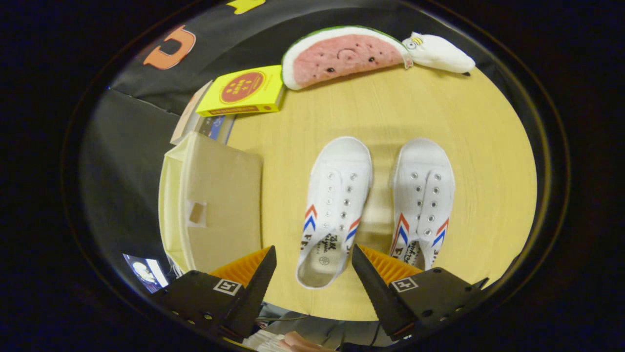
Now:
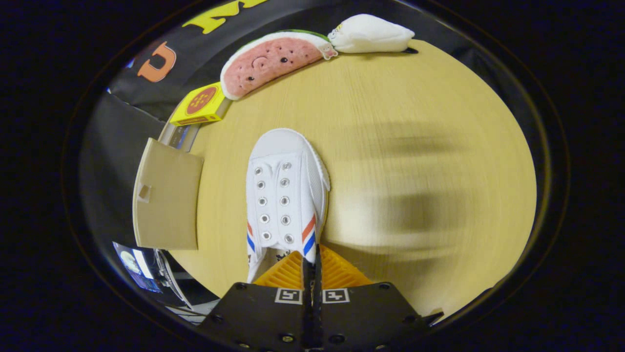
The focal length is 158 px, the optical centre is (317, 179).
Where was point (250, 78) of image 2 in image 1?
[329, 69]
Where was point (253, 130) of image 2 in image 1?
[348, 130]
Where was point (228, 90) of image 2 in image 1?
[295, 77]
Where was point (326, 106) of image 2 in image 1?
[426, 121]
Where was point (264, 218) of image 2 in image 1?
[426, 222]
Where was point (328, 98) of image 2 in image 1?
[424, 113]
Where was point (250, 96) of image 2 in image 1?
[317, 88]
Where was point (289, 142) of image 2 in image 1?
[433, 159]
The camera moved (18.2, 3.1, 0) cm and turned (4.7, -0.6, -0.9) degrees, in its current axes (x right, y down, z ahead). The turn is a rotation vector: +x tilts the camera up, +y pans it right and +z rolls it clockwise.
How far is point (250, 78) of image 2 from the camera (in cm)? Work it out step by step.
Match in image 1: (329, 69)
Lens distortion: too large to triangulate
Depth by eye ≈ 25.6 cm
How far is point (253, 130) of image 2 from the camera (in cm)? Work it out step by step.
Match in image 1: (348, 130)
Lens distortion: too large to triangulate
Depth by eye ≈ 27.1 cm
